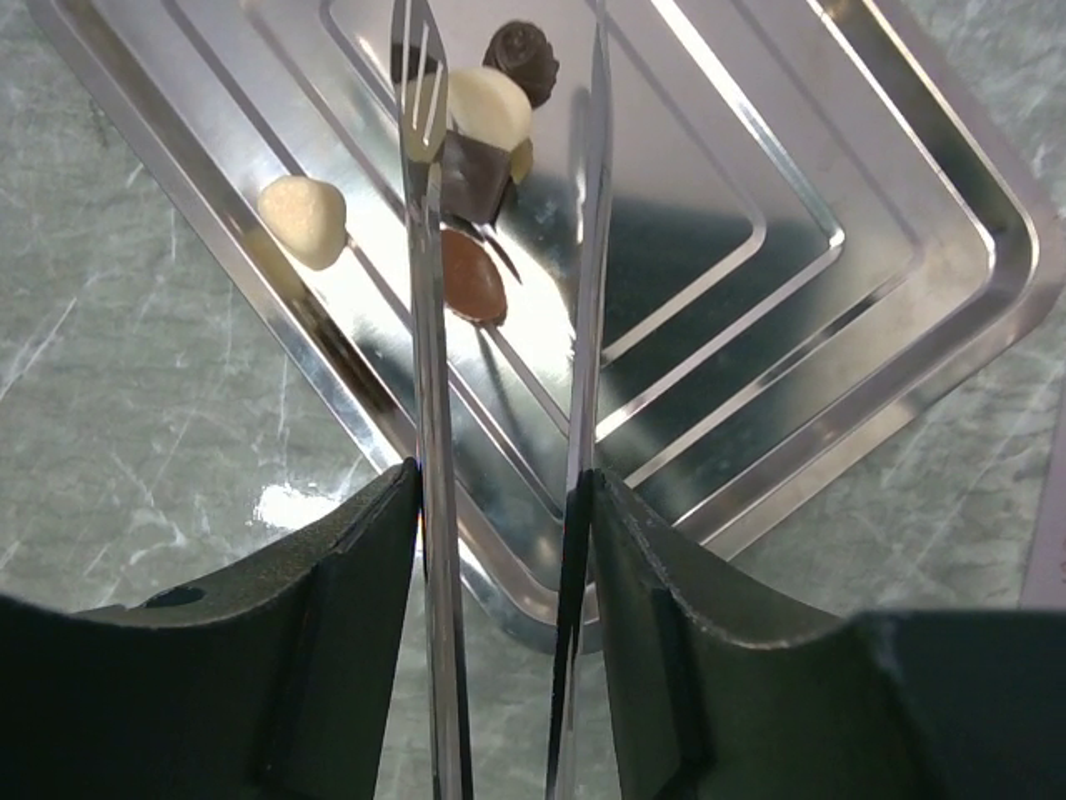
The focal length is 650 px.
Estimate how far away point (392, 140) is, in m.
0.250
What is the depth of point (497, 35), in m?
0.233
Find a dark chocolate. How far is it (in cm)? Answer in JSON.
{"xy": [475, 167], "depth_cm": 23.0}
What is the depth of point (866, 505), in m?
0.252
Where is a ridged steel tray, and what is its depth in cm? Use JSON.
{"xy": [835, 240], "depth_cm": 24.9}
